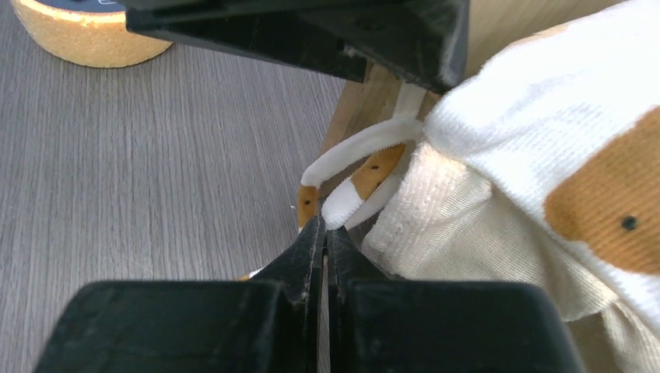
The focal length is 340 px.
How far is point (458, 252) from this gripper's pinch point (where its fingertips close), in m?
0.06

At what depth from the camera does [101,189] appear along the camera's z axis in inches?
7.91

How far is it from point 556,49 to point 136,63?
0.878 ft

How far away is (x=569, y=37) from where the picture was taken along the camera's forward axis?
0.10 meters

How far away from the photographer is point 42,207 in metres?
0.19

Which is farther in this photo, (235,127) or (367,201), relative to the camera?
(235,127)

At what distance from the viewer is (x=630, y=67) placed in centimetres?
7.9

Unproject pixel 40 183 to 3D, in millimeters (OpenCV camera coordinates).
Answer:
(-170, -2, 194)

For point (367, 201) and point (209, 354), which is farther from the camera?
point (367, 201)

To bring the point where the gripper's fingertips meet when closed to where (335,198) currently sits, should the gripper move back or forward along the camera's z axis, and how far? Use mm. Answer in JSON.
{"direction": "back", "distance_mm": 23}

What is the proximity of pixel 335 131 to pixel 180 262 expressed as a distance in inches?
4.55

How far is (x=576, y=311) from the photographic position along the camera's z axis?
8.3 cm

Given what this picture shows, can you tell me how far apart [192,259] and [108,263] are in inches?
1.70

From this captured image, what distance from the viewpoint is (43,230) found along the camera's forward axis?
183 mm

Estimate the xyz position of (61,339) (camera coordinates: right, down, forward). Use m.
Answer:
(-0.025, 0.014, 0.031)

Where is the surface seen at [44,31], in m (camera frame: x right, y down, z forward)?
(-0.188, -0.102, 0.218)

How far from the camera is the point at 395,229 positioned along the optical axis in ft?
0.36

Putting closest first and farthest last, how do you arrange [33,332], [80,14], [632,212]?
[632,212]
[33,332]
[80,14]

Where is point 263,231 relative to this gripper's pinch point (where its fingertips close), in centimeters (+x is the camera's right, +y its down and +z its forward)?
(-4.0, 1.1, 6.3)

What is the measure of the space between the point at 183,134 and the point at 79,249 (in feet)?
0.31

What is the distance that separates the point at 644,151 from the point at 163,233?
212 mm

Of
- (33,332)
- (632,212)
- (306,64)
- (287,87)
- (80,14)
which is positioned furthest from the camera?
(287,87)

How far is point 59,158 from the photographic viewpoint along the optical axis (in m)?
0.20

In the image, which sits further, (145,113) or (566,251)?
(145,113)

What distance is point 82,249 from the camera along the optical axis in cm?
18.3

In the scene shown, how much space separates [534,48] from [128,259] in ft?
0.69

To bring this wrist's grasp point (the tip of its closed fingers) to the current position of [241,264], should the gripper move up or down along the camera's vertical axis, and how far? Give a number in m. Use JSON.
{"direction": "down", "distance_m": 0.029}
